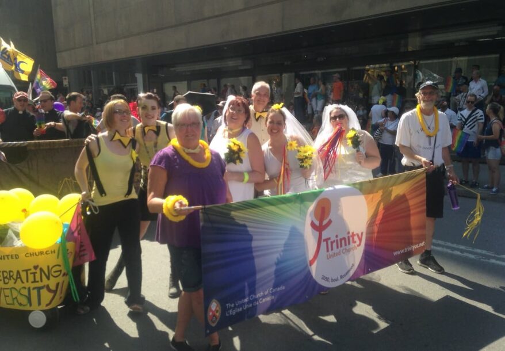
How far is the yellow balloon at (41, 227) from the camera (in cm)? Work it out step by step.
Edges: (19, 229), (62, 229)
Real size ≈ 33.8 cm
Size in pixels = 62 - 19 = 43 px
Focal length ≈ 420 px
Distance from the camera = focal length · real size / size in pixels = 420 · 33.8 / 43 = 330.1 cm
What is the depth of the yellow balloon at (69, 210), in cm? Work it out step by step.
Edges: (77, 193), (63, 223)
Real size ≈ 30.0 cm
Size in pixels = √((77 - 63)² + (223 - 193)²) = 33 px
Distance from the camera = focal length · real size / size in pixels = 420 · 30.0 / 33 = 381.8 cm
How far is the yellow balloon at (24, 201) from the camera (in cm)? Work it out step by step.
Edges: (12, 188), (26, 216)
Real size ≈ 29.8 cm
Size in pixels = √((26 - 12)² + (216 - 188)²) = 31 px
Distance from the camera = focal length · real size / size in pixels = 420 · 29.8 / 31 = 403.7 cm
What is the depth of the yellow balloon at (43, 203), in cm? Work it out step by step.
Edges: (29, 204), (58, 203)
Real size ≈ 27.0 cm
Size in pixels = √((58 - 29)² + (204 - 203)²) = 29 px
Distance from the camera = focal length · real size / size in pixels = 420 · 27.0 / 29 = 391.0 cm
